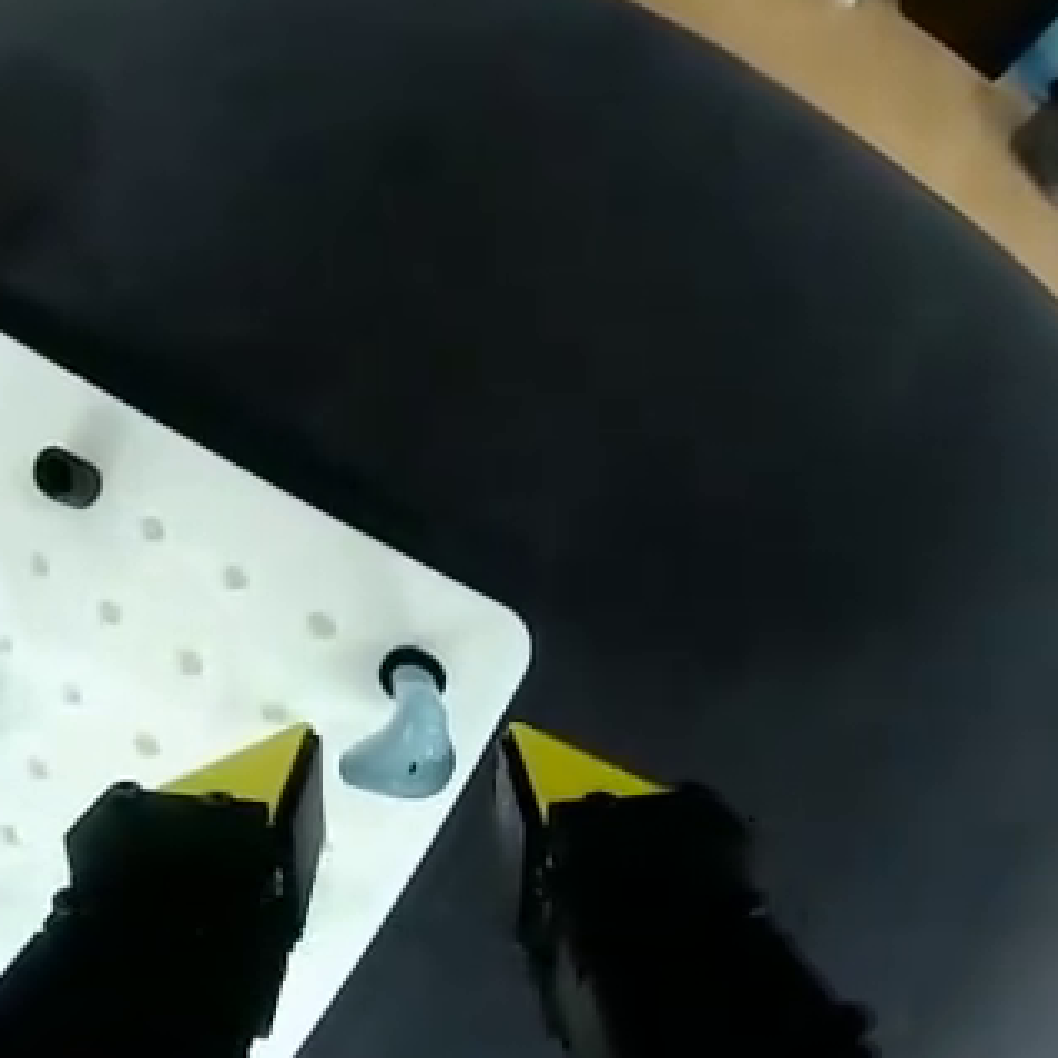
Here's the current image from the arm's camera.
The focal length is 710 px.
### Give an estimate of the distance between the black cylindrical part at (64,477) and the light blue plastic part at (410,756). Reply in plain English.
Just about 3.5 inches.

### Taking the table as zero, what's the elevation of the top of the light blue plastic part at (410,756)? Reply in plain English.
It reaches 1.5 inches.

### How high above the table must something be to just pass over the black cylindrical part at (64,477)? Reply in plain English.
Its top is 0.7 inches up.

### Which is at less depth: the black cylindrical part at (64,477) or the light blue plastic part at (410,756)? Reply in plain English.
The light blue plastic part is in front.

